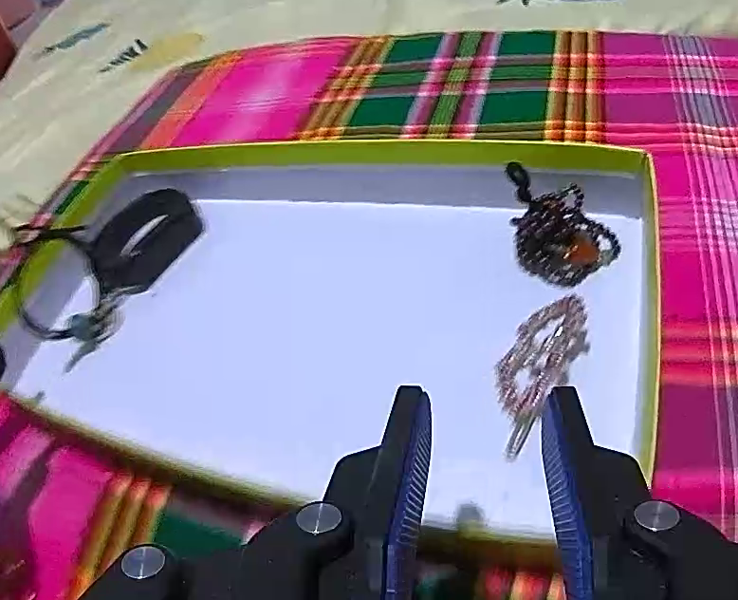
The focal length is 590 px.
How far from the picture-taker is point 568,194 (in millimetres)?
207

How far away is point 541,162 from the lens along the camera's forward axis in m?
0.220

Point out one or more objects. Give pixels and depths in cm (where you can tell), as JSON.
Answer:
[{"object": "dark bead bracelet", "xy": [562, 245]}, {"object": "pendant", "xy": [78, 326], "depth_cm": 25.1}, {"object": "pinkish bead chain", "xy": [544, 354]}, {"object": "black band", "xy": [150, 231]}]

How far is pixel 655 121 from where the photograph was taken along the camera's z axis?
0.259 metres

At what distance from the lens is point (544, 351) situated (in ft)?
0.626

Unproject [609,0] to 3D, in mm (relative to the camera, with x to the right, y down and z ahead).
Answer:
(242, -315, 516)

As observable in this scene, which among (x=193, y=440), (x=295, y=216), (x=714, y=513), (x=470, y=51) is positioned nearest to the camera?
(x=714, y=513)

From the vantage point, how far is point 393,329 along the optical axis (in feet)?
0.712

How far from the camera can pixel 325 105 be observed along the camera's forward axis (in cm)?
34.2

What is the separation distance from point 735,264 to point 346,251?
16.0cm

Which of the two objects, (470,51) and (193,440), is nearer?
(193,440)

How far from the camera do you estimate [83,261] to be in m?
0.292

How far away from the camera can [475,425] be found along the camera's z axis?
182mm

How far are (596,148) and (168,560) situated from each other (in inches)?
7.90

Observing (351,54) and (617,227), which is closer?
(617,227)

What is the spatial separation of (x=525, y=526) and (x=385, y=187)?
15.8cm

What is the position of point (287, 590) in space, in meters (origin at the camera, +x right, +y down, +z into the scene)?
(-0.012, 0.037, 0.069)

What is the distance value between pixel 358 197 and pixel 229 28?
0.559m
